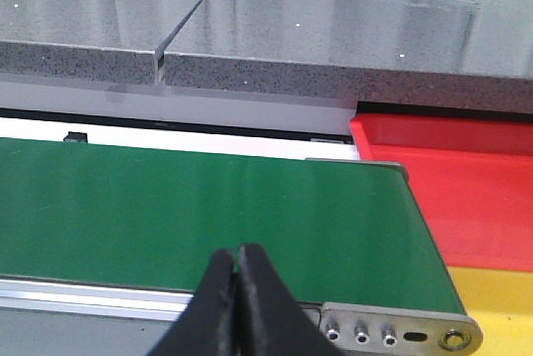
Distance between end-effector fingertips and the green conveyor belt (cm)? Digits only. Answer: 22.6
